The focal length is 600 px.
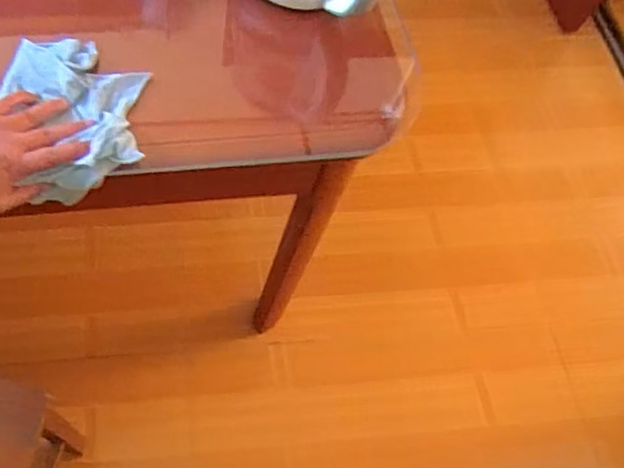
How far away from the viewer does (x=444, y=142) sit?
5.224ft

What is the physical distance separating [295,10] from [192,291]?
74.7 cm

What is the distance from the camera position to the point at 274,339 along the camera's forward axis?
4.162 ft

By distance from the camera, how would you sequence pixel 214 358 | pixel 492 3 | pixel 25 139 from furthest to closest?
pixel 492 3, pixel 214 358, pixel 25 139

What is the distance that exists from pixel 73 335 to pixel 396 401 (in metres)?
0.680

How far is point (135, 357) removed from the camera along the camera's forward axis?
1207 mm

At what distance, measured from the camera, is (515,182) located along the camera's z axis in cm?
157.9

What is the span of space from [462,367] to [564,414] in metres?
0.210

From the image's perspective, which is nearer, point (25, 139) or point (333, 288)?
point (25, 139)

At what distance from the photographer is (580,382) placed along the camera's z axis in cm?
137.8

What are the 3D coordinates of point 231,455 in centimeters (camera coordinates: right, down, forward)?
(-16.1, 43.0, 116.8)

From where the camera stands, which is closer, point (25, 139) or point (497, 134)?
point (25, 139)

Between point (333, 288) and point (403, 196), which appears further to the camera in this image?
point (403, 196)

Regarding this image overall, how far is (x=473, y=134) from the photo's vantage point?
5.341ft

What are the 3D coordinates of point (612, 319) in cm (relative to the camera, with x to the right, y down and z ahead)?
(64.1, 18.6, 146.4)

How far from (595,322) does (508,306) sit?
18.7 centimetres

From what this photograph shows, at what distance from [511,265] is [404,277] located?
261 mm

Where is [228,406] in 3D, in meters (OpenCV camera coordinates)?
(-0.174, 0.345, 1.206)

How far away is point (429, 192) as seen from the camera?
59.48 inches

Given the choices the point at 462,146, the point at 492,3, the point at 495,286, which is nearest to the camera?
the point at 495,286

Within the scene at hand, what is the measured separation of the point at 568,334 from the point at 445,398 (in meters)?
0.325

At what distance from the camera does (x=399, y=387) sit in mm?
1289

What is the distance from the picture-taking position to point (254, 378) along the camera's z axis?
1237 mm
